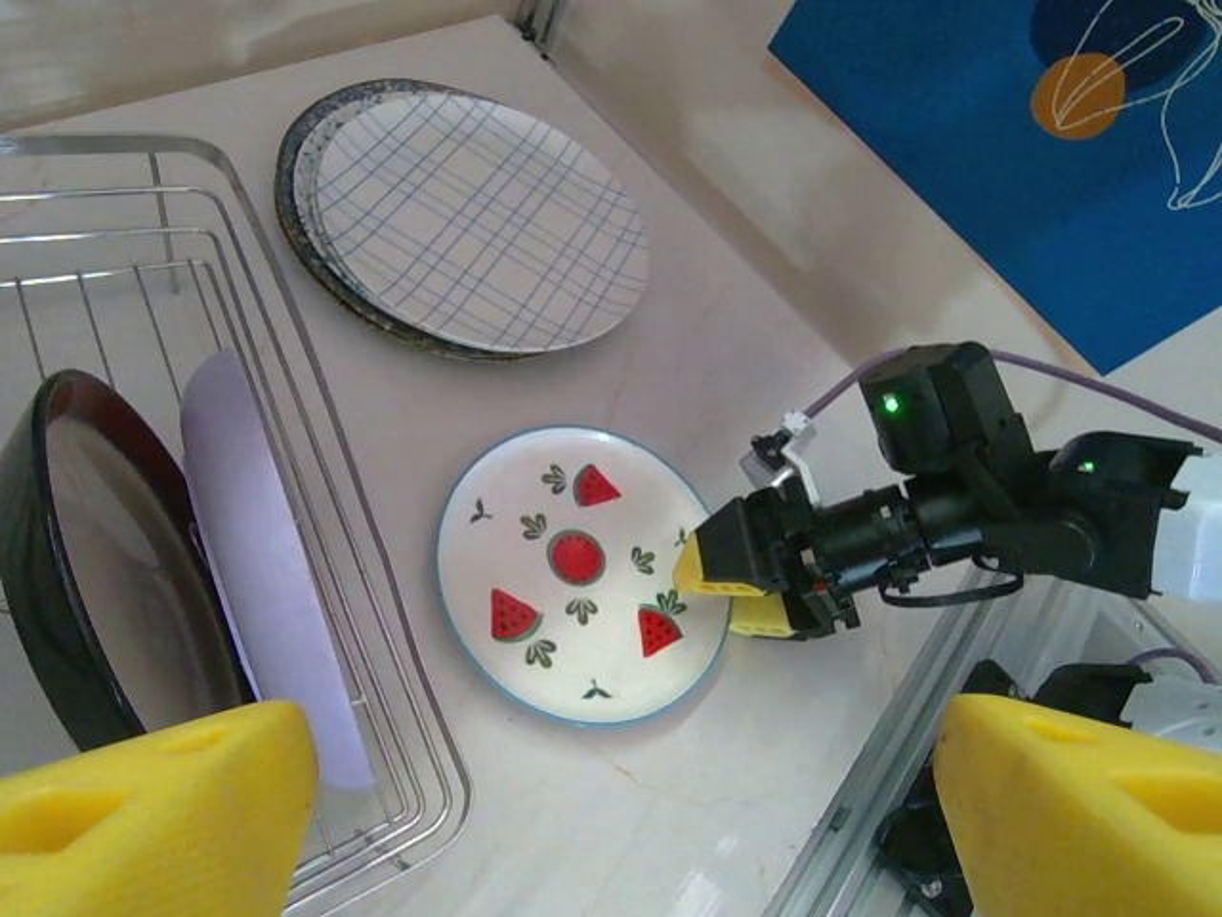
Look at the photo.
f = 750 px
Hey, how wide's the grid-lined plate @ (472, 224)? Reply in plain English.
Edge to edge, the grid-lined plate @ (472, 224) spans 26.6 cm.
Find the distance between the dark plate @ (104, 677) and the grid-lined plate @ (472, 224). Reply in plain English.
The grid-lined plate @ (472, 224) lies at a distance from the dark plate @ (104, 677) of about 42.7 cm.
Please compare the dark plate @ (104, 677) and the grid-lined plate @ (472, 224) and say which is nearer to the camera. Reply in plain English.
Comparing the dark plate @ (104, 677) with the grid-lined plate @ (472, 224), the nearer to the camera is the dark plate.
